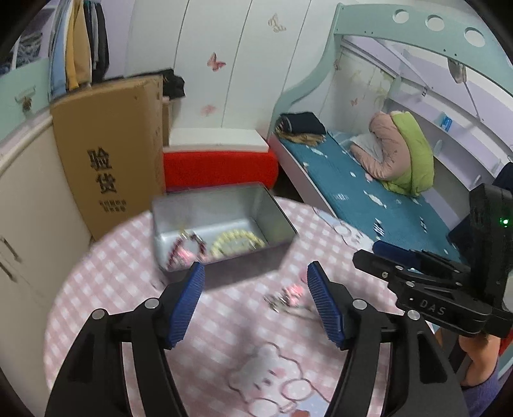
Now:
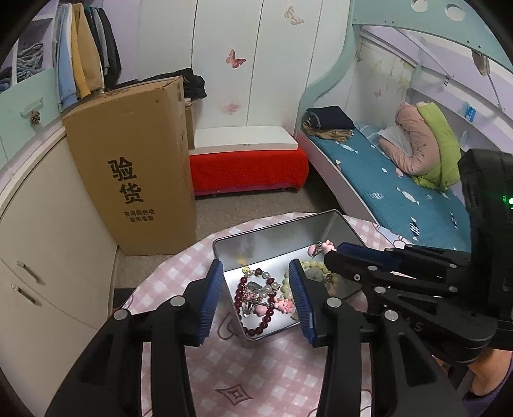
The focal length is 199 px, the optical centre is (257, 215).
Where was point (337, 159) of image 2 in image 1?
[305, 162]
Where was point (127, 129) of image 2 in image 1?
[107, 122]
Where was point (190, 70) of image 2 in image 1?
[171, 70]
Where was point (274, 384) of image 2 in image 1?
[195, 334]
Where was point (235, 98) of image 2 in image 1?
[212, 100]
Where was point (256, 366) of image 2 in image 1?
hidden
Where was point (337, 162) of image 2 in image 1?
[305, 165]
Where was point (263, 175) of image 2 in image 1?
[233, 175]
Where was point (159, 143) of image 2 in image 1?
[134, 137]
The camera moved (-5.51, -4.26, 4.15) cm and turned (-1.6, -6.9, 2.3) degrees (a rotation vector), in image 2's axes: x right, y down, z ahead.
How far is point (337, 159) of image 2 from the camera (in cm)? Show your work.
In image 1: (305, 162)
Lens distortion: too large to triangulate
Depth by eye: about 106.3 cm
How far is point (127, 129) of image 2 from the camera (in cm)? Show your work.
In image 1: (107, 122)
Lens distortion: too large to triangulate
Depth by eye: about 50.8 cm
